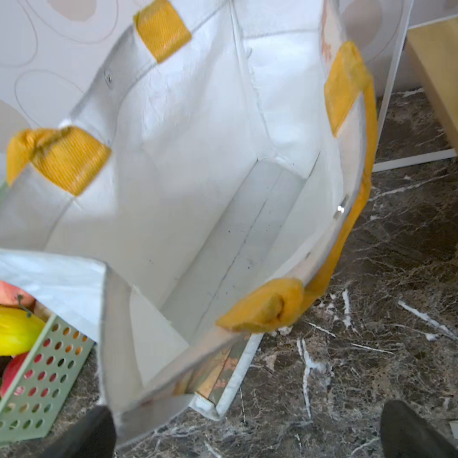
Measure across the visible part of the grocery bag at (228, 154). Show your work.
True span ≈ 24.2 cm
Endpoints: (53, 311), (354, 44)
Span in the image = sqrt((354 - 53)^2 + (311 - 44)^2) = 402 px
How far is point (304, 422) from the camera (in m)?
0.276
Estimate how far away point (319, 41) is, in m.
0.223
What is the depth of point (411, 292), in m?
0.307
